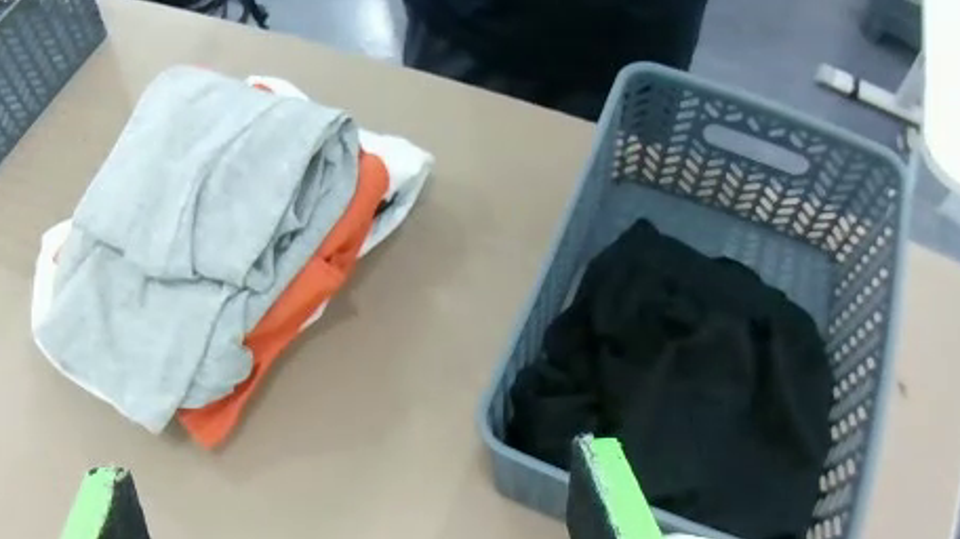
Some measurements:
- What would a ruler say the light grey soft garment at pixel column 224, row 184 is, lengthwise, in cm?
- Approximately 24.2 cm.
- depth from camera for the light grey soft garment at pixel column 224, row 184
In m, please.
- Approximately 0.491 m.
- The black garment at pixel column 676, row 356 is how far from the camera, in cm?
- Approximately 46.3 cm.
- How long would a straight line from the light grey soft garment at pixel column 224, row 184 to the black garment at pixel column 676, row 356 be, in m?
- Approximately 0.312 m.
